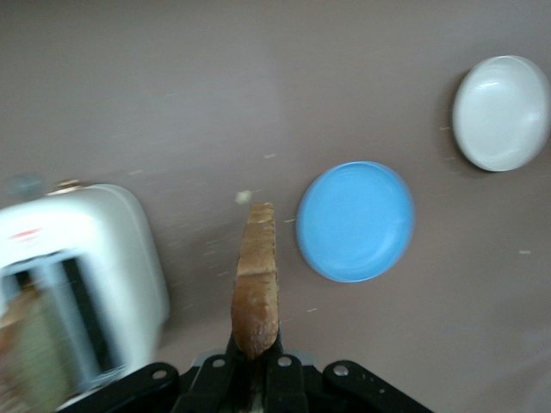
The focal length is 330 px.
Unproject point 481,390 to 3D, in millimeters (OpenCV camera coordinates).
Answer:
(420, 372, 683)

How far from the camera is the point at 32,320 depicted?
0.970ft

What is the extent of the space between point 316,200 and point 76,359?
374mm

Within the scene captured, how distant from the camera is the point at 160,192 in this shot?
48.6 cm

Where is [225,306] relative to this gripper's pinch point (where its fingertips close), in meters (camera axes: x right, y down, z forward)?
(-0.074, 0.092, 0.367)

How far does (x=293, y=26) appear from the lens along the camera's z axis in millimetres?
501

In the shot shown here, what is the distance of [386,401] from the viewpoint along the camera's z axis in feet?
0.310

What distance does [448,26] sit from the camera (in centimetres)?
56.1

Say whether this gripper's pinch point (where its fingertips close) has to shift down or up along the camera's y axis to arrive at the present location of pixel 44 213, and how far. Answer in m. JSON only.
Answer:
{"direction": "up", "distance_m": 0.059}

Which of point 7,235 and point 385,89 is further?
point 385,89

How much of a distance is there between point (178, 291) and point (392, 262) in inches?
13.95

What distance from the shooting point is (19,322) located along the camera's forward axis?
28.0 centimetres

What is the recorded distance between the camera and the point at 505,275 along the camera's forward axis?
660 mm

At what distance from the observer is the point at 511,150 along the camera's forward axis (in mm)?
609

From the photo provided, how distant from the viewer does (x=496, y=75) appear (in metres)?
0.584

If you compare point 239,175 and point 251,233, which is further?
point 239,175

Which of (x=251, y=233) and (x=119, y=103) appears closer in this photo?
(x=251, y=233)

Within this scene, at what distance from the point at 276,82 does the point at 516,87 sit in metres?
0.443

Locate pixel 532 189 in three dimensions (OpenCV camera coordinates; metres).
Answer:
(0.497, -0.040, 0.647)

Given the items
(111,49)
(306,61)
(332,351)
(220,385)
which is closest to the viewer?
(220,385)

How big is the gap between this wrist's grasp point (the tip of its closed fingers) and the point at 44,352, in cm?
25.7

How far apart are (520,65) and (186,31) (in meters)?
0.570

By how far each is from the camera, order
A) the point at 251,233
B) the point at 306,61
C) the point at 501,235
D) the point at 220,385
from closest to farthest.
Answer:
1. the point at 220,385
2. the point at 251,233
3. the point at 306,61
4. the point at 501,235

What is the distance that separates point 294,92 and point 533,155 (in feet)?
1.598

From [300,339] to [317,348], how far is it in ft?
0.122

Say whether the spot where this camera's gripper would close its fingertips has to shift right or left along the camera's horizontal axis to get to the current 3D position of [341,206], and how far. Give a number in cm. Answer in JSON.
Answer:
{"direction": "right", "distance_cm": 11.4}

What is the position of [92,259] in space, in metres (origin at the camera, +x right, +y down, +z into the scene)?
(-0.183, 0.048, 0.327)
